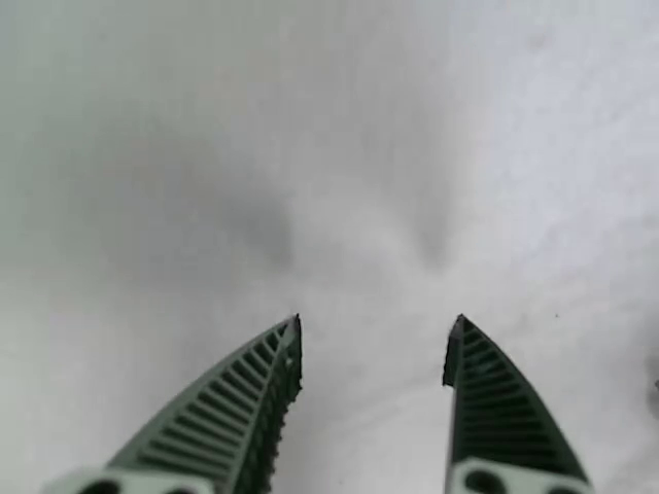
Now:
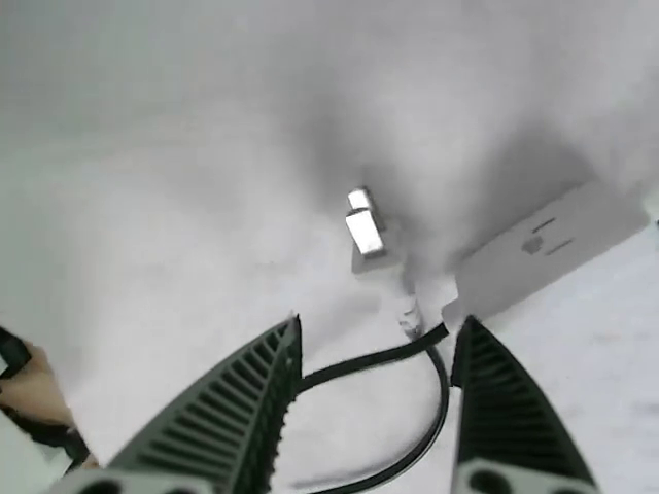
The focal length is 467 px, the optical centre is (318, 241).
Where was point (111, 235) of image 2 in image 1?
[394, 443]
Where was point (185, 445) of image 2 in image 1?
on the gripper
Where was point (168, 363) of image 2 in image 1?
out of view
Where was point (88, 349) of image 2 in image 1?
out of view
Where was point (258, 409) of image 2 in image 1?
on the gripper
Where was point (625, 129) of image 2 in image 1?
out of view
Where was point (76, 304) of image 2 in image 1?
out of view
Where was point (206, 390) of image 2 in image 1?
on the gripper
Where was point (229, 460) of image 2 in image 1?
on the gripper
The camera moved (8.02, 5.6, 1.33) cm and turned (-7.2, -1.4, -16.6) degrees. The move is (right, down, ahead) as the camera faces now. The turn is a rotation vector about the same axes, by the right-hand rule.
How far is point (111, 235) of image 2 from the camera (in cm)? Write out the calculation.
In image 1: (394, 443)
Lens distortion: small
Corrected for the turn = (394, 443) rotated by (7.2, 1.4, 16.6) degrees = (352, 392)
Shift in x = 352 − 111 = 241 px
Pixels from centre = 352 − 318 = 34 px
Depth = (focal length × move right − pixels from centre × move ahead) ÷ shift = (467 × 8.02 − 34 × 1.33) ÷ 241 = (3745.34 − 45.22) ÷ 241 = 3700.12 ÷ 241 = 15.4 cm
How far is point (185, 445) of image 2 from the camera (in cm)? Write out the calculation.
In image 1: it moves with the camera, so can't triangulate
Estimated depth ≈ 8.5 cm
